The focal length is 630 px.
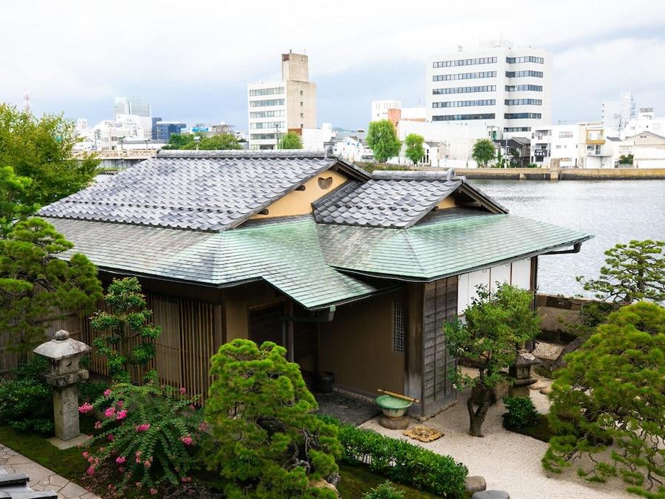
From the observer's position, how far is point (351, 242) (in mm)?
13601

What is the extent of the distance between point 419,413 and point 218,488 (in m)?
5.11

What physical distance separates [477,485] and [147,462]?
16.8 feet

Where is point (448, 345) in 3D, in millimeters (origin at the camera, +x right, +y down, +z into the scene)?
(2299, 1899, 12575)

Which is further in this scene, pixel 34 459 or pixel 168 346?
pixel 168 346

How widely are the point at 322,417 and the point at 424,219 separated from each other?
5444 millimetres

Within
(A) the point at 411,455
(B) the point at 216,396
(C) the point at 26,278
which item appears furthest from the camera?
(C) the point at 26,278

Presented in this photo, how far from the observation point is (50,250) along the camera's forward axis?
11930 millimetres

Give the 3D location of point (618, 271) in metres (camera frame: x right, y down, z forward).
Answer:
(7.43, 0.56, 16.55)

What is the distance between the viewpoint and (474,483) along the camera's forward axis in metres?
10.1

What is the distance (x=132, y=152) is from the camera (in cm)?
7466

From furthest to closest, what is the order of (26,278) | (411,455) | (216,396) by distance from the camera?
(26,278) > (411,455) > (216,396)

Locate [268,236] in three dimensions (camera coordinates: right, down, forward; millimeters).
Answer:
(-1335, -279, 13099)

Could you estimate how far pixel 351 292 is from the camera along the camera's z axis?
12.1 m

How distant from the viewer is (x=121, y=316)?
10.7 metres

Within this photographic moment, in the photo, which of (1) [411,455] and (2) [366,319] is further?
(2) [366,319]

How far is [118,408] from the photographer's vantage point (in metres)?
9.89

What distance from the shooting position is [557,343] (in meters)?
18.7

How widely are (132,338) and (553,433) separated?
8376mm

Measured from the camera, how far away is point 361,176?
16.1 meters

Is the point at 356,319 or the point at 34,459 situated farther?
the point at 356,319

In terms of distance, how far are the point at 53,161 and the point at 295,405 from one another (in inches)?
772

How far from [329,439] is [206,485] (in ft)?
7.78
